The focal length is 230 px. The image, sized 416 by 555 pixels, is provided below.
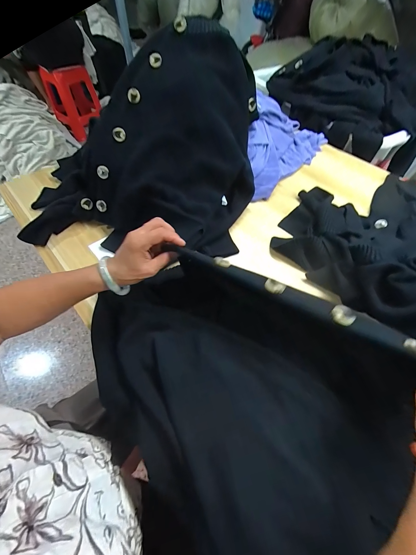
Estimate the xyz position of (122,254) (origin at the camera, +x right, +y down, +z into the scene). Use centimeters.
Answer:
(-13.1, -3.5, 35.3)

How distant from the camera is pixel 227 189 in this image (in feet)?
1.900

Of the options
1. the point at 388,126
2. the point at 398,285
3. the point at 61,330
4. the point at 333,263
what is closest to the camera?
the point at 398,285

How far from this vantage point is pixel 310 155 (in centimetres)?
80.1

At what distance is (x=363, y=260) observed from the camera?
45.3 centimetres

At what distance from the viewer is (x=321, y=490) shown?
11.01 inches

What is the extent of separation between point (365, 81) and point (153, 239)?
40.57 inches

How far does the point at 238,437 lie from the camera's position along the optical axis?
12.11 inches

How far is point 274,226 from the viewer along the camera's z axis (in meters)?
0.614

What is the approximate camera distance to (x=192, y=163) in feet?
1.728

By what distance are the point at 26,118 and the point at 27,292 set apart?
1.925 meters

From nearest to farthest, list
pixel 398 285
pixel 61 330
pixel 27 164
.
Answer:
pixel 398 285 < pixel 61 330 < pixel 27 164

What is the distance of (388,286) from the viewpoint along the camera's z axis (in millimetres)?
420

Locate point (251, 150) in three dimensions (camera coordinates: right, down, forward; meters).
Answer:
(0.123, -0.359, 0.651)

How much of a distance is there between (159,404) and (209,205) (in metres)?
0.442

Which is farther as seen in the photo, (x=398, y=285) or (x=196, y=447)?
(x=398, y=285)

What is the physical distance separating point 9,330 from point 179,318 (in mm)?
255

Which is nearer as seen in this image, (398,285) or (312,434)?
(312,434)

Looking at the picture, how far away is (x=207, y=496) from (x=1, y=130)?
218.5 cm

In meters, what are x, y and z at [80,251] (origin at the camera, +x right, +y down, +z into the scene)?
(-0.302, -0.061, 0.545)

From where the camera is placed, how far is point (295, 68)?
3.011 ft

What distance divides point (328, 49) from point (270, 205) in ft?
2.306
